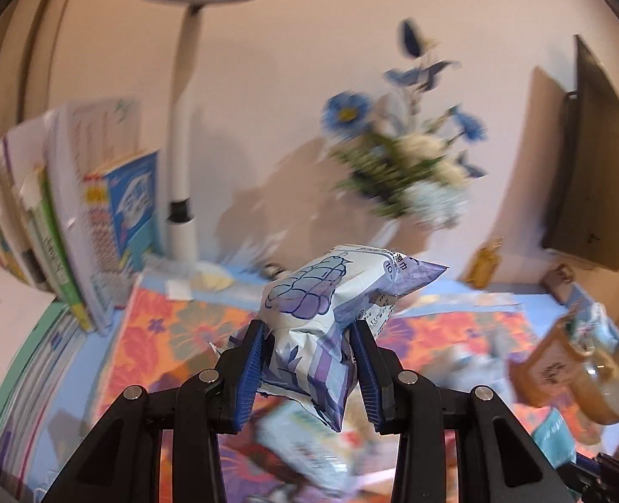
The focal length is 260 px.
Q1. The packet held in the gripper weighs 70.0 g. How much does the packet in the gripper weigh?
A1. The packet in the gripper weighs 70.0 g.

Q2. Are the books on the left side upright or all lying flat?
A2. Some upright, some lying flat

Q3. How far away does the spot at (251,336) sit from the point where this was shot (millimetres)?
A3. 95

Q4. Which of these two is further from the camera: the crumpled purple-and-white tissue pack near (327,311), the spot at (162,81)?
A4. spot at (162,81)

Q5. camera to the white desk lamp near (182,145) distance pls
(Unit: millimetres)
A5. 297

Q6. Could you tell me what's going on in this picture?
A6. A black two-fingered gripper holds a crumpled purple-and-white packet above a cluttered desk with books, a flower arrangement and a colourful floral covering.

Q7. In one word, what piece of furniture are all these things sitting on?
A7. Desk

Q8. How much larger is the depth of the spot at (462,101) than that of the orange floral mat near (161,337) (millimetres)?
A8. 69

